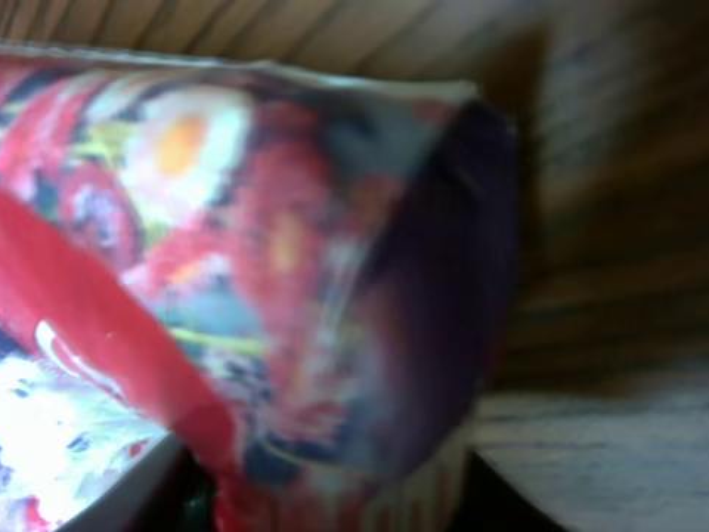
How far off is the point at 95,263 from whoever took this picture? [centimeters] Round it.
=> roughly 8 cm
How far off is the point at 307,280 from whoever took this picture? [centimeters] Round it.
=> roughly 7 cm
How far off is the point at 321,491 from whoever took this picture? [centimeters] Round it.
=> roughly 7 cm
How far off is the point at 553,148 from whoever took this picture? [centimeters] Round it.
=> roughly 8 cm
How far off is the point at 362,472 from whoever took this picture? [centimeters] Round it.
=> roughly 7 cm
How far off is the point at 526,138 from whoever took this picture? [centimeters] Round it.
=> roughly 8 cm
